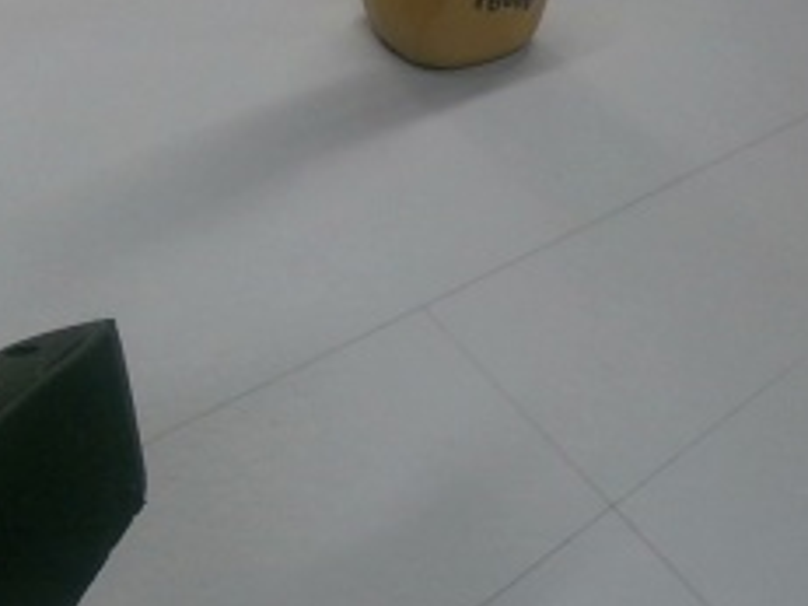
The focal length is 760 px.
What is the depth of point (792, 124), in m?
0.36
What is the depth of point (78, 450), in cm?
7.4
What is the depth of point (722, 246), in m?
0.30
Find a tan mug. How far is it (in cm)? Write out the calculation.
Position in the image: (445, 33)
Endpoints: (376, 33), (533, 33)
Apparent size = 533 - 376 = 157 px
Physical size ~ 7.1 cm
Distance = focal length * physical size / apparent size = 760 * 7.1 / 157 = 34.4 cm
